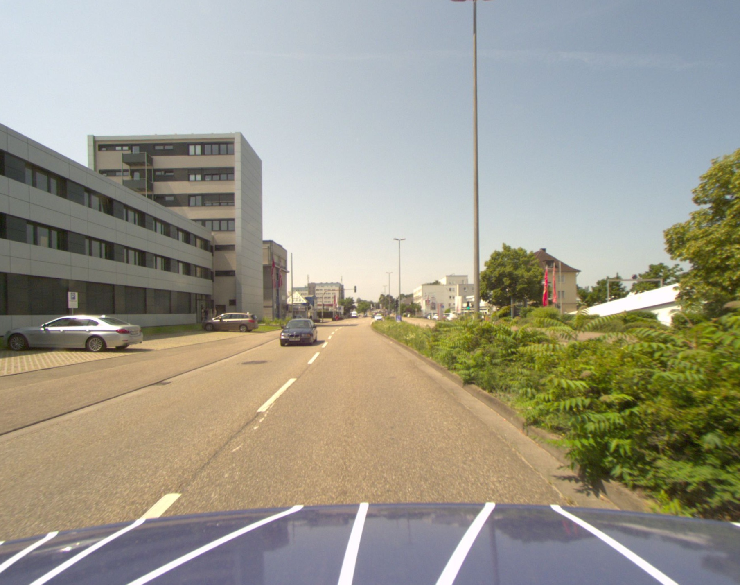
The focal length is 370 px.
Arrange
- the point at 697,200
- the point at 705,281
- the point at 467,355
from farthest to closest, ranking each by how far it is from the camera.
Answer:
the point at 697,200
the point at 705,281
the point at 467,355

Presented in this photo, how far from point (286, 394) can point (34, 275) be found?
21.9 m

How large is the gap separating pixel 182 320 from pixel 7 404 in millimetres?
32099

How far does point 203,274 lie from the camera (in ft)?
140

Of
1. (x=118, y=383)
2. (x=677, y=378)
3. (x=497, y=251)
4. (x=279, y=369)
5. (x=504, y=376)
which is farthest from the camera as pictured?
(x=497, y=251)

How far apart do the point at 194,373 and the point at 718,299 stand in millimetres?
22864

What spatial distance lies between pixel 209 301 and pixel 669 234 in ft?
139

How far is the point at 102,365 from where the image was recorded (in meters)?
12.1

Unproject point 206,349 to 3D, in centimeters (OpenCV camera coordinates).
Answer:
(-800, 279, 1784)

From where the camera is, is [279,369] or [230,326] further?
[230,326]

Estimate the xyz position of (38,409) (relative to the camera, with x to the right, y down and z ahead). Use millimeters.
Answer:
(-6298, 2213, 6816)

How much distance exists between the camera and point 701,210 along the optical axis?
19.8 meters

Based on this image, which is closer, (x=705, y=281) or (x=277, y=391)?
(x=277, y=391)

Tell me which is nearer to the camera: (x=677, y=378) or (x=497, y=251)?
(x=677, y=378)

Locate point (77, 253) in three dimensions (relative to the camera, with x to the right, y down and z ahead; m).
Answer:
(-19.20, -2.48, 24.28)

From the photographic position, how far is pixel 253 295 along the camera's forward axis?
166ft

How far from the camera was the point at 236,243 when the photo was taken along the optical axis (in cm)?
4767

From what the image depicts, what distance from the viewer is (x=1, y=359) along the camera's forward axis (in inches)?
505

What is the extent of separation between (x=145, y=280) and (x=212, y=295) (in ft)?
42.6

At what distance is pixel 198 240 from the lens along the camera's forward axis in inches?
1737

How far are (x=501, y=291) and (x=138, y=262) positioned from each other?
40.0 metres

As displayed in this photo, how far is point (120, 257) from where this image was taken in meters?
28.5

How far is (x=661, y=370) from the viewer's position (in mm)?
3042
